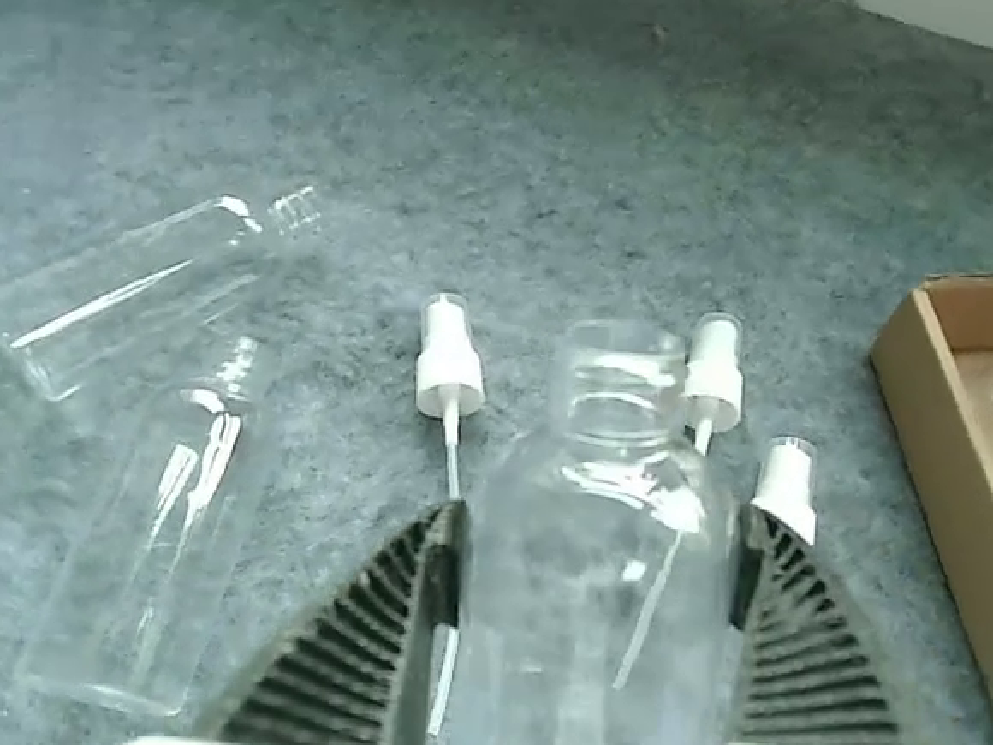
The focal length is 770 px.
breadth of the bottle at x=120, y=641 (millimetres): 49
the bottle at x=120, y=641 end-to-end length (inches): 4.9
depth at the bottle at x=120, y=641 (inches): 8.9
